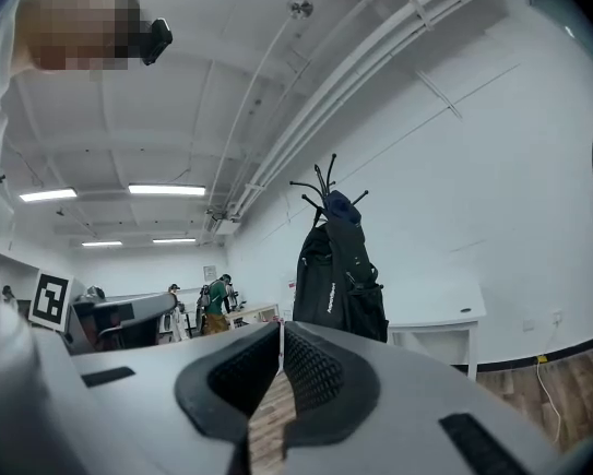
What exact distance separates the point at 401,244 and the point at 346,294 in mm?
1183

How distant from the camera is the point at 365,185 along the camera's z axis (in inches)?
63.92

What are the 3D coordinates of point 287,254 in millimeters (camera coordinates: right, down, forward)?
(-142, 285, 2677)

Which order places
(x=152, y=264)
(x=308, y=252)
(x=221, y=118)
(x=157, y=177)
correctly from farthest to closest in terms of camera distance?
1. (x=152, y=264)
2. (x=157, y=177)
3. (x=221, y=118)
4. (x=308, y=252)

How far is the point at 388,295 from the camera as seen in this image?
144.5 centimetres

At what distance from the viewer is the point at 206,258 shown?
5211mm

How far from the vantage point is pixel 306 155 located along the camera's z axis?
90.51 inches

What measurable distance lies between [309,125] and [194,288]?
215.33 inches

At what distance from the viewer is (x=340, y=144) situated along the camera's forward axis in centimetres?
183.2

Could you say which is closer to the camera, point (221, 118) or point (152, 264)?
point (221, 118)

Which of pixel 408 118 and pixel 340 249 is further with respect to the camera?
pixel 408 118

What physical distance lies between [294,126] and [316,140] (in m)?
0.616

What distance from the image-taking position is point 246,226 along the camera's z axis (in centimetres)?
406.6

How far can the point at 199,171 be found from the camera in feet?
9.196

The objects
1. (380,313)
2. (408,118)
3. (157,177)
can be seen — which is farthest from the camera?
(157,177)

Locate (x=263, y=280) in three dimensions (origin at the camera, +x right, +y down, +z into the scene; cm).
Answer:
(-68.4, 89.5, 334.3)

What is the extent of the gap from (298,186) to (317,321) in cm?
221.6

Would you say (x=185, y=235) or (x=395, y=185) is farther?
(x=185, y=235)

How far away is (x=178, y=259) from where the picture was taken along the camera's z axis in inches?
184.24

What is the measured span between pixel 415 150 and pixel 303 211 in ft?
5.138

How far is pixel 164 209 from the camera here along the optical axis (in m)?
3.376

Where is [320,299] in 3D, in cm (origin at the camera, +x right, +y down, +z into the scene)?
(8.4, 21.3, 54.4)

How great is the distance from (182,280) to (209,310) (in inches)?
121.58
